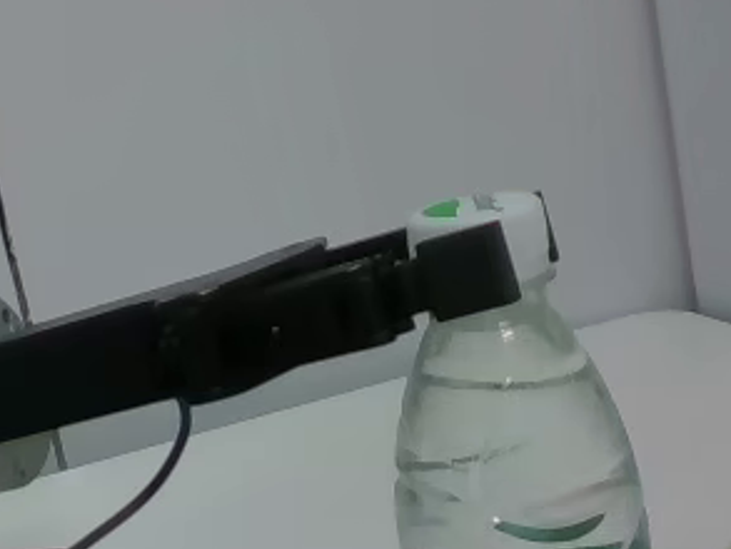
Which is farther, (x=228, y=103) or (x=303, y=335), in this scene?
(x=228, y=103)

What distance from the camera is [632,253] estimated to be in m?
0.887

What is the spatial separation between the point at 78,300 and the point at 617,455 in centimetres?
48.6

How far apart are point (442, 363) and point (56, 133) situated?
1.527 ft

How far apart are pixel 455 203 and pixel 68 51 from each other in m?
0.464

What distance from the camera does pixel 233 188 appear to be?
81.1 centimetres

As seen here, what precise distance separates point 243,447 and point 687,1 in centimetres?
33.3

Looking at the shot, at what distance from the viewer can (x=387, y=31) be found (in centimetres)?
82.2

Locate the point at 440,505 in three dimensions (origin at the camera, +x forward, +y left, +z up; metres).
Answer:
(0.353, -0.018, -0.054)

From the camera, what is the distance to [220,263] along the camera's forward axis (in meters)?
0.816

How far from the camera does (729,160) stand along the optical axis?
82.7 cm

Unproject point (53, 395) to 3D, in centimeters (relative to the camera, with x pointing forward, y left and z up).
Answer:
(36.4, 7.6, -3.0)

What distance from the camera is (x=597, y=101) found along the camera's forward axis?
0.865m

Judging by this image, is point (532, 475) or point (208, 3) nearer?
point (532, 475)

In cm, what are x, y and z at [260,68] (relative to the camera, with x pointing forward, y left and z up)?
(80.4, 5.6, 10.9)

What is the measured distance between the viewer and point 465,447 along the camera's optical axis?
352 mm

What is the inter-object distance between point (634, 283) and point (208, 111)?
0.271 metres

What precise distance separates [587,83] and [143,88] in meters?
0.249

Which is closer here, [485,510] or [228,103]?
[485,510]

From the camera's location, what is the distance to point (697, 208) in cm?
86.4

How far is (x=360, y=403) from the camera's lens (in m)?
0.807
